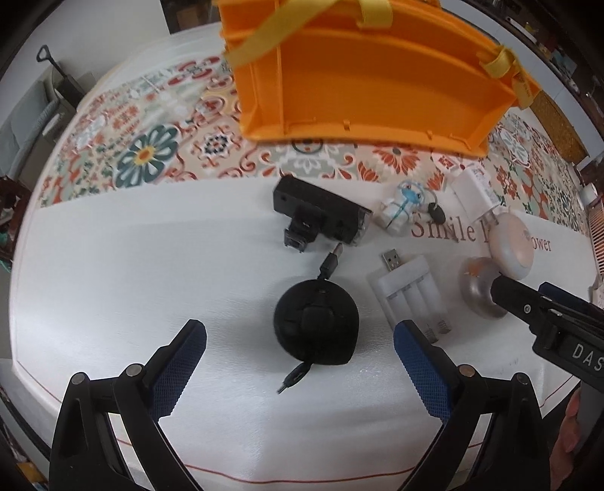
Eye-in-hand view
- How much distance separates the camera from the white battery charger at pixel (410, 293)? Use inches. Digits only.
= 6.3
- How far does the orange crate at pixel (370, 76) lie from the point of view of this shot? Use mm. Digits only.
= 137
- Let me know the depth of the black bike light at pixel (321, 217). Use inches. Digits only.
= 6.1
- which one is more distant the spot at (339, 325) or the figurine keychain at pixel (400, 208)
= figurine keychain at pixel (400, 208)
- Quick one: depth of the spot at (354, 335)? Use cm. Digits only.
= 13.8
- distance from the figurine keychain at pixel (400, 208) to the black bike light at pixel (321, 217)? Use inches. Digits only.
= 2.6
